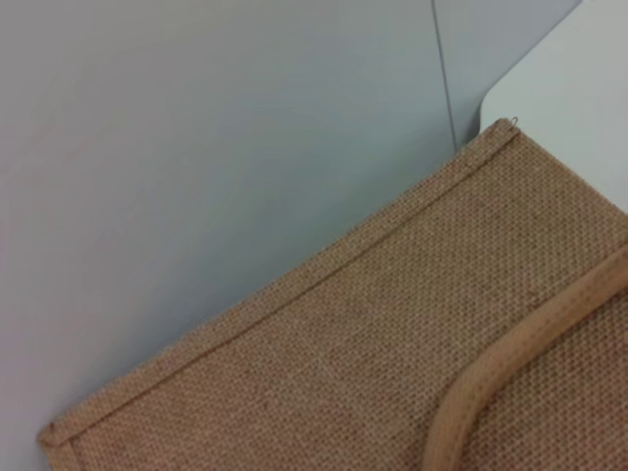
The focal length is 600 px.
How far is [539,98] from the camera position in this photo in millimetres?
349

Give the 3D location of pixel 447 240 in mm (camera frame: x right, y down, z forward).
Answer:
(57, 1, 244)

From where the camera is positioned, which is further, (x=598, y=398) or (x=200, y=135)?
(x=200, y=135)

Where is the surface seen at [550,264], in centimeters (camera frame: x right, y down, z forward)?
(9.2, 1.0, 22.7)

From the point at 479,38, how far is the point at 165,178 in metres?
0.216

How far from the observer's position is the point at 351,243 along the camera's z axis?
25.5 cm

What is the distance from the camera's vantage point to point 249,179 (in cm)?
27.9

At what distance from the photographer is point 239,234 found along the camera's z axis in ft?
0.931

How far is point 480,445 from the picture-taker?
0.194 m

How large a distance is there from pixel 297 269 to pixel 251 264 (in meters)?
0.045

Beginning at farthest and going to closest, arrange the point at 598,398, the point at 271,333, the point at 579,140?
the point at 579,140 → the point at 271,333 → the point at 598,398

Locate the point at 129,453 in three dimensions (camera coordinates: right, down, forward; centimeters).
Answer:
(-6.7, 8.1, 22.5)

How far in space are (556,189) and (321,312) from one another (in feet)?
0.351

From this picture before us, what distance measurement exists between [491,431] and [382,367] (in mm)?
43

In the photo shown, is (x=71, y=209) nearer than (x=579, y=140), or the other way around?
(x=71, y=209)

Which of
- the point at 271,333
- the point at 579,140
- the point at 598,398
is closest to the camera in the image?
the point at 598,398

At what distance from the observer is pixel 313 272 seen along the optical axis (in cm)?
25.1

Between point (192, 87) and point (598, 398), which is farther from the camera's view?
point (192, 87)

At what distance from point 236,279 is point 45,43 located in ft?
0.429

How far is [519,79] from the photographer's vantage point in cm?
36.7

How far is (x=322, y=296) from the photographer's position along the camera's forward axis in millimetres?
246

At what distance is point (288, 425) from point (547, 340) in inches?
3.73

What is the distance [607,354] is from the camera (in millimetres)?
203
